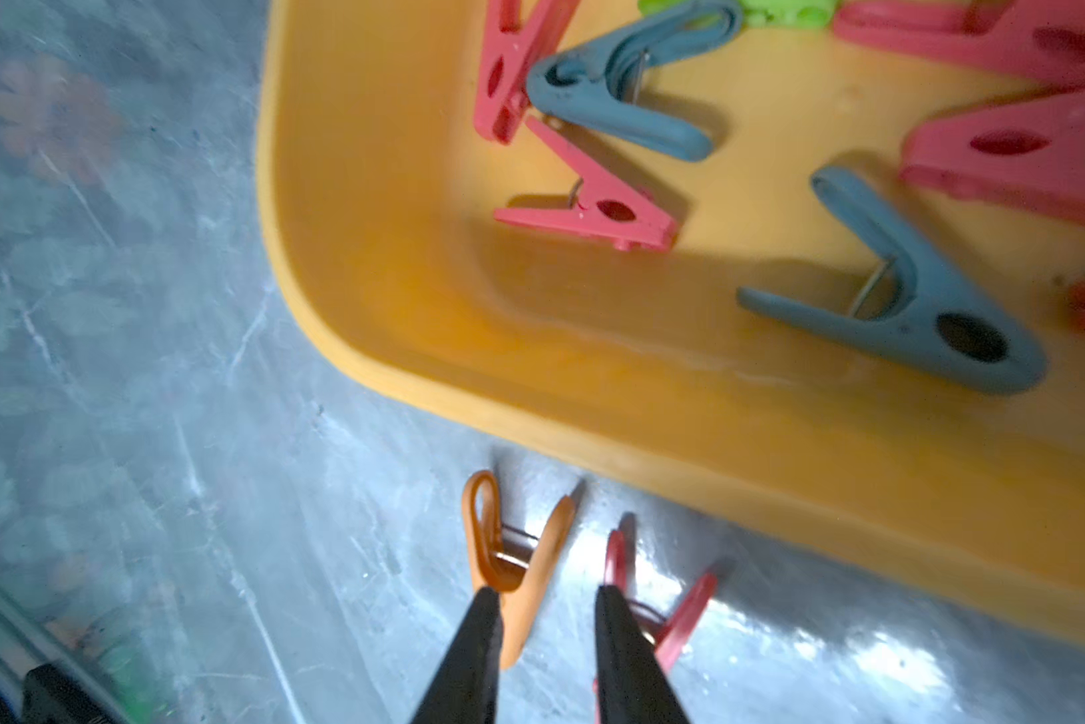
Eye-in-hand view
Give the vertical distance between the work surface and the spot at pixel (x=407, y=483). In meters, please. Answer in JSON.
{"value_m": 0.000}

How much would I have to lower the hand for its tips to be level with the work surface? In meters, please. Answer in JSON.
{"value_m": 0.047}

